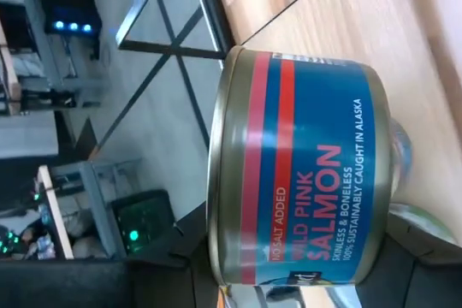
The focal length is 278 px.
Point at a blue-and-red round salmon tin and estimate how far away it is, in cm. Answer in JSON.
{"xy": [299, 163], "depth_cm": 6.7}
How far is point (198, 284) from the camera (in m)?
0.064
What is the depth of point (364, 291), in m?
0.080
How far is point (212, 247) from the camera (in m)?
0.070
